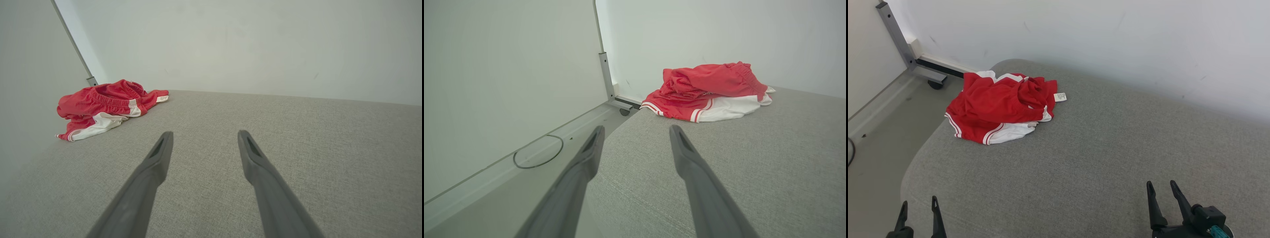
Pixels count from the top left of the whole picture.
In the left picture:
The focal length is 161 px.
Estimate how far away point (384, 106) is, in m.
0.264
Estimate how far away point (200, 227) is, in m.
0.159
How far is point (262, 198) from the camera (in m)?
0.072
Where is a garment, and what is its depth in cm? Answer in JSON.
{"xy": [105, 105], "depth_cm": 35.1}
